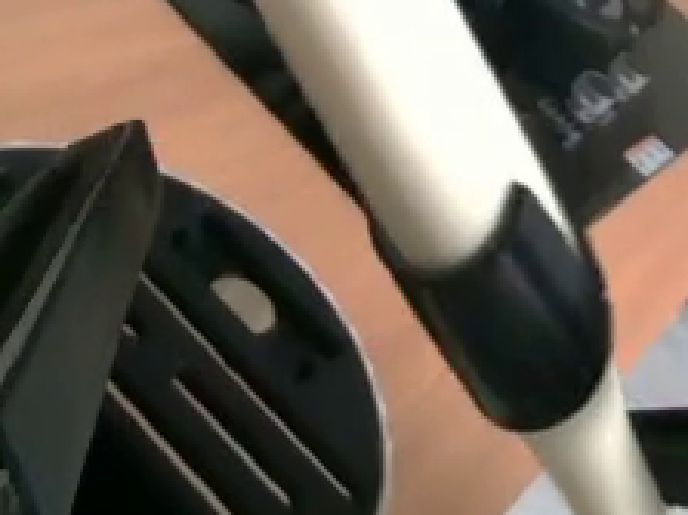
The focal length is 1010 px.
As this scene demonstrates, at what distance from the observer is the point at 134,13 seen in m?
0.70

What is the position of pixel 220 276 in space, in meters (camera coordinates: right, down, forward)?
(-0.034, 0.005, 0.290)

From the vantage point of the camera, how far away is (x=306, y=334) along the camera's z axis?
11.27 inches

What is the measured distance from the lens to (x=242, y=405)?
25.9cm

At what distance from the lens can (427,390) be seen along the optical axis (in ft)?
1.99

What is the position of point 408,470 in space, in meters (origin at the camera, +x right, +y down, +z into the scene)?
(0.036, 0.114, 0.551)

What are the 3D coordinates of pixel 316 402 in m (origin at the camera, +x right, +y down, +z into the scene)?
(-0.007, 0.038, 0.269)

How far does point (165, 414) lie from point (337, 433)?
0.04 metres

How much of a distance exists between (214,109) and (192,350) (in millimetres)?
428

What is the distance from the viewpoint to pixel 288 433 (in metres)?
0.26

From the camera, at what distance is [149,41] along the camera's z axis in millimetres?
695

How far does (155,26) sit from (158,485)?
525 millimetres

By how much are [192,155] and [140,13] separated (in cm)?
13.6

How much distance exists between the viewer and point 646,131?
92.0cm

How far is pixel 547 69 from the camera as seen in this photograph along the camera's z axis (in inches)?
35.10

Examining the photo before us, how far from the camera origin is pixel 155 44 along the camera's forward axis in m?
0.70
